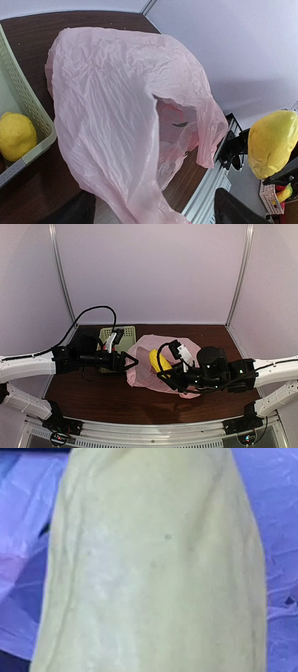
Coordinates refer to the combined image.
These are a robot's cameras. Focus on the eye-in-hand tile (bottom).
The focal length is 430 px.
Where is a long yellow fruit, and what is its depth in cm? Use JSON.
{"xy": [148, 621], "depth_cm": 6.1}
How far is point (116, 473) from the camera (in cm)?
7.0
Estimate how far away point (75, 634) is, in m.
0.064
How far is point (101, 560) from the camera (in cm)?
6.6
